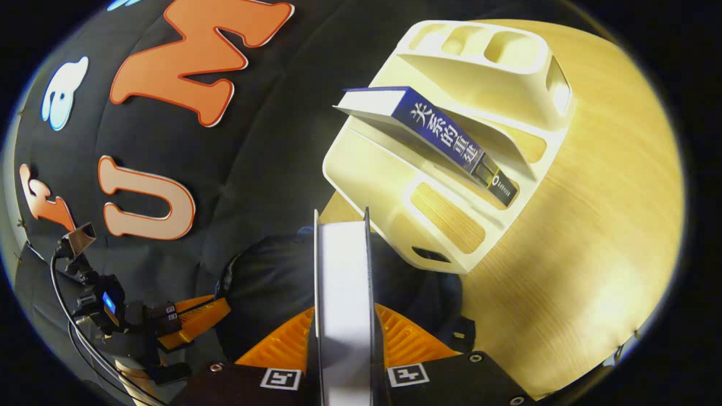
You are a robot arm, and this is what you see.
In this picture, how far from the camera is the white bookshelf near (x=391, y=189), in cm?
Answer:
43.7 centimetres
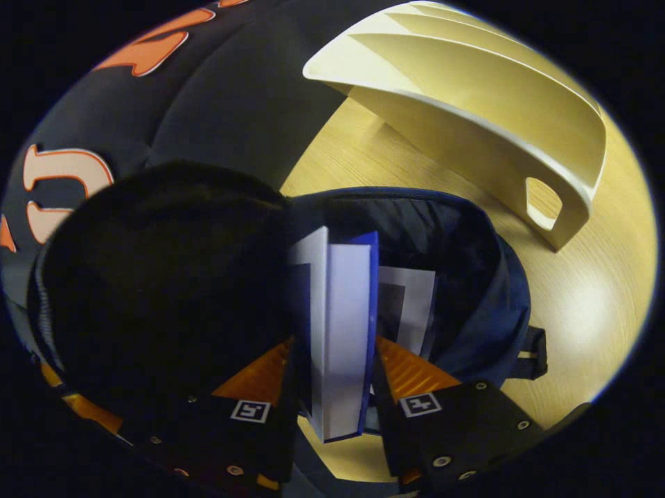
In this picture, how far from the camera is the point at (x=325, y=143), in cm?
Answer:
37.7 centimetres
